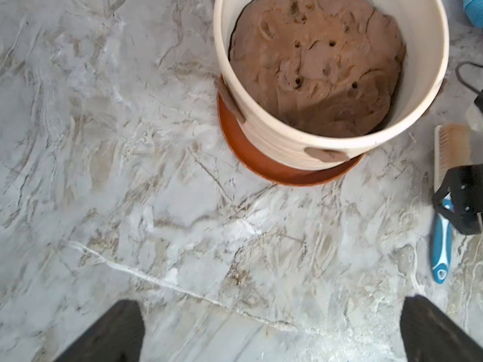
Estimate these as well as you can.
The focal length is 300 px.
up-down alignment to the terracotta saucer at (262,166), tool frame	down: 11.4 centimeters
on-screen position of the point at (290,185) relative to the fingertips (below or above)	above
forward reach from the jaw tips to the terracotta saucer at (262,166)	27.3 centimeters
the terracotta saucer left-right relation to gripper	left
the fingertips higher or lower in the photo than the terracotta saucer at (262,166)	lower
